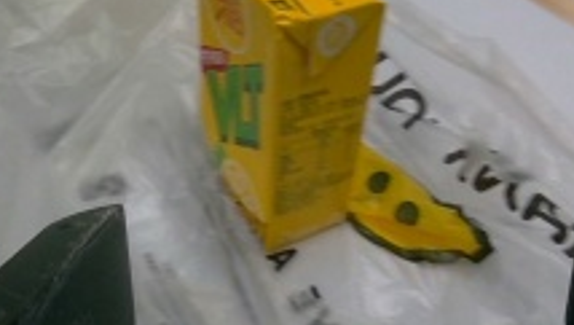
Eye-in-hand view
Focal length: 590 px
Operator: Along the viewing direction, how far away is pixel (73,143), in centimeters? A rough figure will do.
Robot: 27 cm
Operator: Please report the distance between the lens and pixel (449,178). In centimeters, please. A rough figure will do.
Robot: 27 cm
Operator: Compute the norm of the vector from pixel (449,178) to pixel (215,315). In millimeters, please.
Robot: 125 mm
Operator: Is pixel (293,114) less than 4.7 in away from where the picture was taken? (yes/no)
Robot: no
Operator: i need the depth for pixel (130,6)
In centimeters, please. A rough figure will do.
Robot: 29 cm
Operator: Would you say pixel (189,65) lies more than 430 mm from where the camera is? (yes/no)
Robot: no
